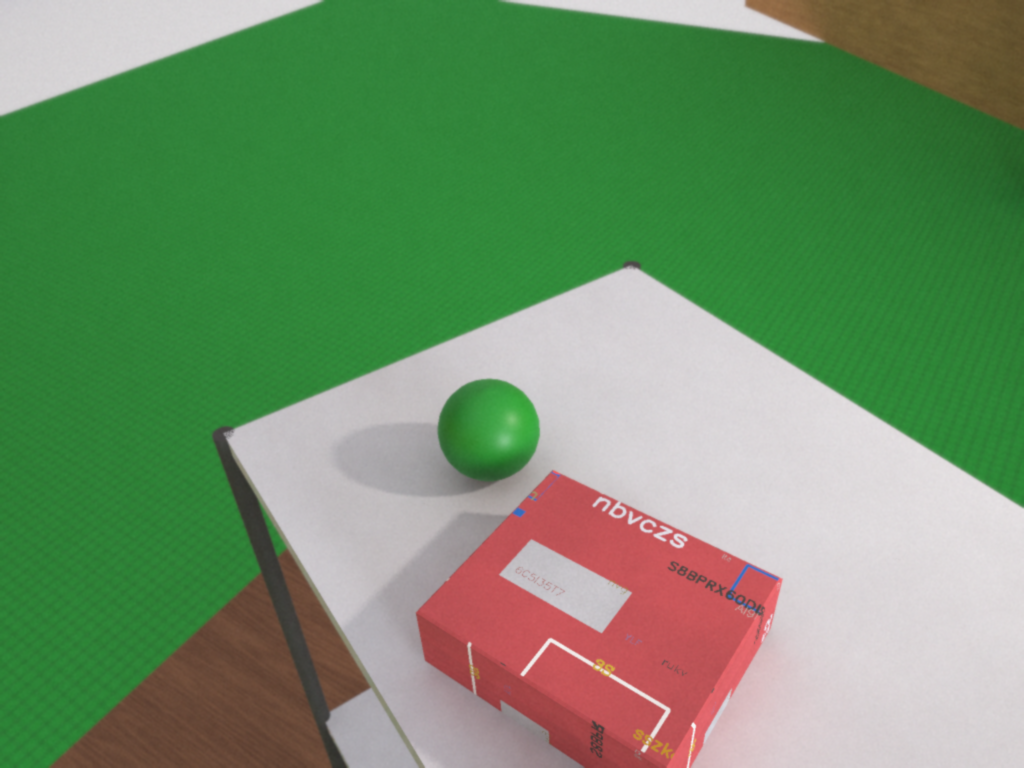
How far back from the lens is the box seen at (600, 627)?
Around 24.4cm.
Depth reading at the ball seen at (488, 429)?
I'd estimate 30.5cm.
Let's figure out how wide the ball seen at (488, 429) is.
3.8cm wide.
Give the 3D distance separating the box seen at (600, 627) and the ball seen at (488, 429).
My estimate is 8.9cm.
